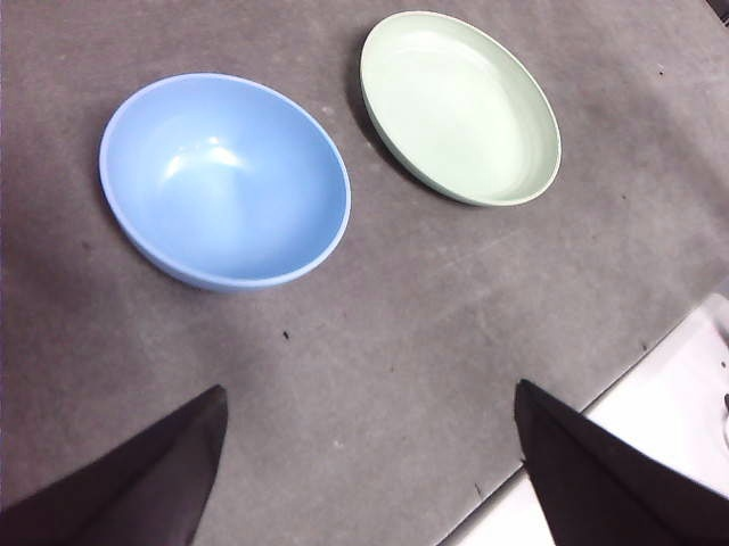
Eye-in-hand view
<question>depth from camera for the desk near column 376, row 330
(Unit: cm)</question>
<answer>35.2 cm.</answer>
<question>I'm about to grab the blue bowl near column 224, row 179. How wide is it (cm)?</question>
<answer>13.9 cm.</answer>
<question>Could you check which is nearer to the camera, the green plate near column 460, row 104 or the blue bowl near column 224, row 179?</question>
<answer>The blue bowl.</answer>
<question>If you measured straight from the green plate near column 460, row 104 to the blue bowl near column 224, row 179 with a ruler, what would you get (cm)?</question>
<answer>24.3 cm.</answer>
